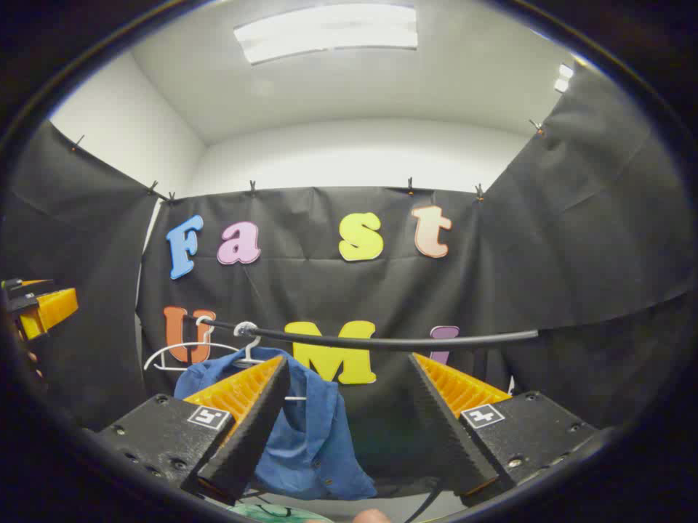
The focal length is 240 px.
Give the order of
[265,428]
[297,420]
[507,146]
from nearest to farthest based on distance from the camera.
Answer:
[265,428] < [297,420] < [507,146]

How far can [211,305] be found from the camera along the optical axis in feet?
2.734

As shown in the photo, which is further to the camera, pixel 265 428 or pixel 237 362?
pixel 237 362

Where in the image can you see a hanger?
[242, 329]

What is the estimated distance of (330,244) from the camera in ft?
3.378

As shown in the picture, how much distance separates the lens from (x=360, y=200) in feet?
3.843

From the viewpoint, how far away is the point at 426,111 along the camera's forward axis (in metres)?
1.843

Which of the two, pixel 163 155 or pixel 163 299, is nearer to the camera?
pixel 163 299

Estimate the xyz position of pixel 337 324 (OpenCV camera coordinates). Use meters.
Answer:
(-0.043, 0.275, 0.867)

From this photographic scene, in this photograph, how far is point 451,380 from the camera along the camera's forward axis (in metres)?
0.100

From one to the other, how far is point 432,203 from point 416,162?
62.6cm

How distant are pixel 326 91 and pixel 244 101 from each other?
77.5cm

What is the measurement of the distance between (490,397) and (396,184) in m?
1.368

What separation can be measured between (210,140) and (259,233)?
201.5 centimetres

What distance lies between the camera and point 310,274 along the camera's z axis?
0.955m

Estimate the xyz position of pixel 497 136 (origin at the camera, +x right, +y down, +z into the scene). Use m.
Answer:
(1.660, -1.590, 1.843)

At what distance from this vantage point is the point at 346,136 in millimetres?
1891

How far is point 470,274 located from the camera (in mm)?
1006

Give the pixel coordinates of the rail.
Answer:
[387, 343]
